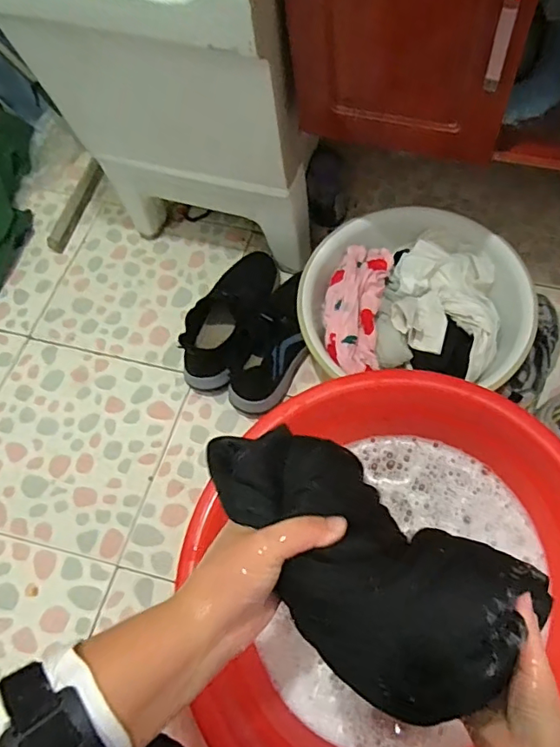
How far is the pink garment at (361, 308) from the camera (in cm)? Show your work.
Endpoints: (363, 246), (346, 373)
Physical size ~ 18.7 cm
Apparent size = sqrt((363 - 346)**2 + (373 - 246)**2) = 128 px
Focal length ~ 510 px
Distance from the camera = focal length * physical size / apparent size = 510 * 18.7 / 128 = 74.5 cm
